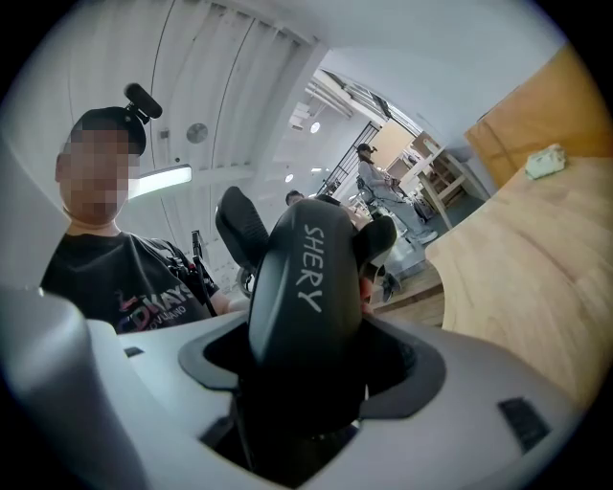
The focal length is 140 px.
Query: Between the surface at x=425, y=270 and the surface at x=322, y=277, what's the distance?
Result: 65.1 inches
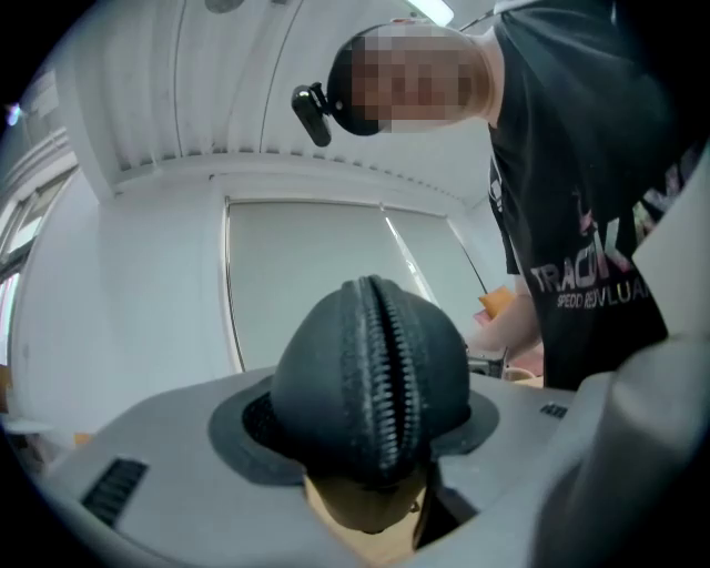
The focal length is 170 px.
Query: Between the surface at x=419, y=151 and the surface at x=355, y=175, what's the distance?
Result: 33.5 inches
